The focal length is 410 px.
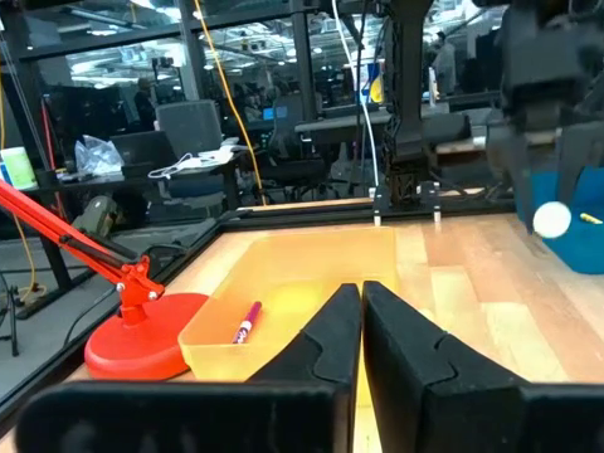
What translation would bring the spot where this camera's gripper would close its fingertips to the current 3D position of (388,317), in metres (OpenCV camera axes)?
(0.001, -0.002, -0.028)

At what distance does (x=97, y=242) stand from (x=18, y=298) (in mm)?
3027

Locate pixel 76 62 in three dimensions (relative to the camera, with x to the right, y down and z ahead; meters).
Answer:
(-1.806, -1.316, 3.354)

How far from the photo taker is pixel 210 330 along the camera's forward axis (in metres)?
0.405

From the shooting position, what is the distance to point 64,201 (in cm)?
367.2

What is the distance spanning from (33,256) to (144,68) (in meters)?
1.897

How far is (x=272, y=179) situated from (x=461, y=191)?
2.353 m

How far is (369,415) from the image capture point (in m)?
0.316

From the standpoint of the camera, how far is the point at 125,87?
3.468 metres

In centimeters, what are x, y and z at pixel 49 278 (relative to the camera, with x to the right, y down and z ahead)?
(-194.8, 40.5, 323.4)

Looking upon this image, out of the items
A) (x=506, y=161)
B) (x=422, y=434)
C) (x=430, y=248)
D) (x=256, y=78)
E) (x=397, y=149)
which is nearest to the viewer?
(x=422, y=434)

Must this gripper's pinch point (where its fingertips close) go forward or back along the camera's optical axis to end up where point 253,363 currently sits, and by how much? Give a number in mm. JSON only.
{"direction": "forward", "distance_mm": 228}

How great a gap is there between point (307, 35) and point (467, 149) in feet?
3.167

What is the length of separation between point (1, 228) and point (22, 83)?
1471mm

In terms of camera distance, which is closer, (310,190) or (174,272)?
(174,272)

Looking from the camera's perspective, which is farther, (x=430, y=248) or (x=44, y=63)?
(x=44, y=63)

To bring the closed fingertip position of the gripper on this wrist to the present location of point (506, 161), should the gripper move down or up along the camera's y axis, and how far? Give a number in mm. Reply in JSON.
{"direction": "up", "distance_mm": 72}

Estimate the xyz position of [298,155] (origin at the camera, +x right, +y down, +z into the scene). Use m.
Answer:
(-0.021, -0.583, 3.364)

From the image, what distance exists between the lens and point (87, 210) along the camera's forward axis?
12.260 ft

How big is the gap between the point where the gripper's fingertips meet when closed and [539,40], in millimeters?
263

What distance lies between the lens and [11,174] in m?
2.345

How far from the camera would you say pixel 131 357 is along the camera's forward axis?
403 millimetres

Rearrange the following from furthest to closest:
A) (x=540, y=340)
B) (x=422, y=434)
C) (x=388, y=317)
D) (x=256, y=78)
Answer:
(x=256, y=78), (x=540, y=340), (x=388, y=317), (x=422, y=434)

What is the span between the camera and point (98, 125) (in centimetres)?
345.2

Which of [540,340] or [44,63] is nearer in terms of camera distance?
[540,340]

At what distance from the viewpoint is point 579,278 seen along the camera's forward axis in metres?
0.459

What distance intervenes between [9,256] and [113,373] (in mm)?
4192
